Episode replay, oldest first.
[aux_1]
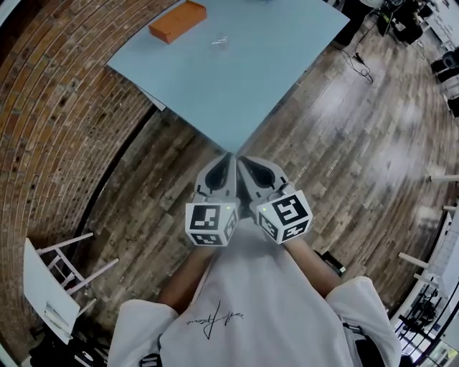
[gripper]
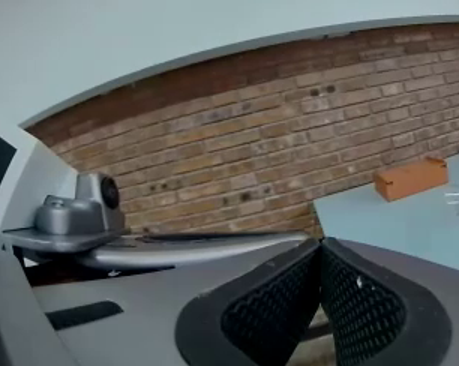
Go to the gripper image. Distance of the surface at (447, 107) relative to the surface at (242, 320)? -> 1196 millimeters
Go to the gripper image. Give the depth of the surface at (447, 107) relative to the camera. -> 668 millimeters
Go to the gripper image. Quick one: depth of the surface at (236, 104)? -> 912 millimeters
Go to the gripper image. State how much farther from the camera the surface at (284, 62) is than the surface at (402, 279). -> 760 millimeters
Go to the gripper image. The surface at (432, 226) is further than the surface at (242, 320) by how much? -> 330 millimeters
